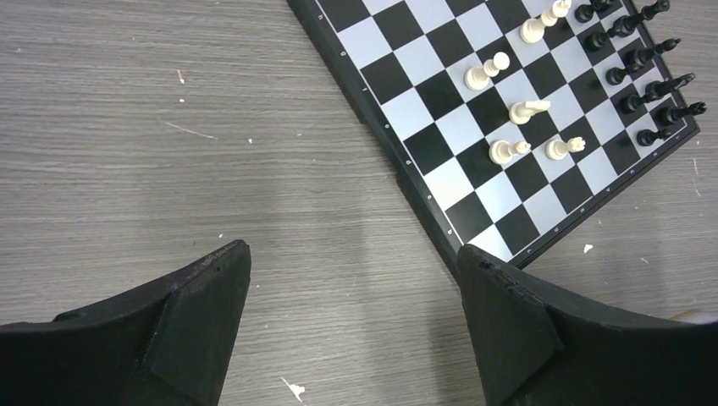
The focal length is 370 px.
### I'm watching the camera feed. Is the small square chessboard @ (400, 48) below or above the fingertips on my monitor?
above

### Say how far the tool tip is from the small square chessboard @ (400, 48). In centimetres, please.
19.7 cm

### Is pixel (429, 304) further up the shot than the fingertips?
no

